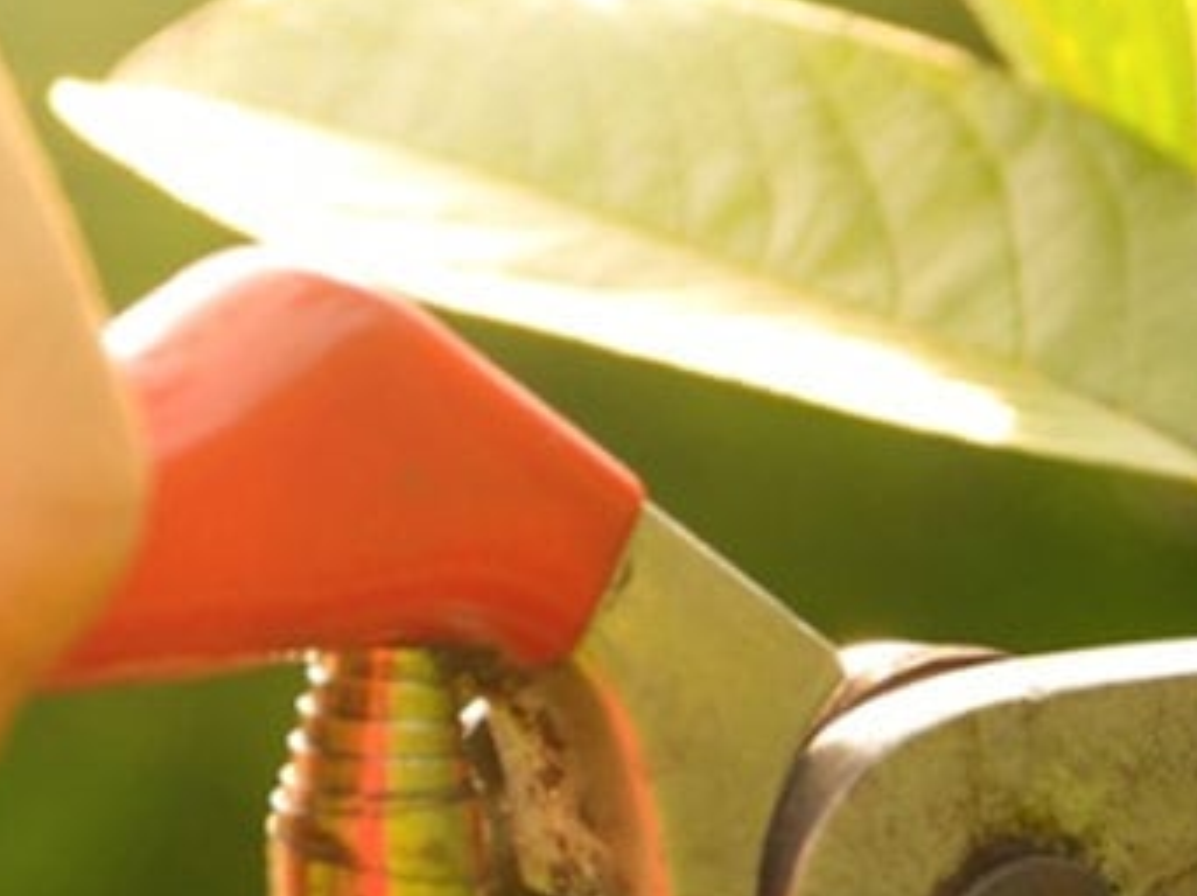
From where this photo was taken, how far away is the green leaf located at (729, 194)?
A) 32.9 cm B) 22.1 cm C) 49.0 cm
A
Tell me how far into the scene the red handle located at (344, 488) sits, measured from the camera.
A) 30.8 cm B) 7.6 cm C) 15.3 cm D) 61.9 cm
A
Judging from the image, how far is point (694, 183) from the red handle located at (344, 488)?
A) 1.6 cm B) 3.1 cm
B
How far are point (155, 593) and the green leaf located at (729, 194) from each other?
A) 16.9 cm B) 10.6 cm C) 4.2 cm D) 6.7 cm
C
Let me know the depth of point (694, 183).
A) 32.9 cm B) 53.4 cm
A
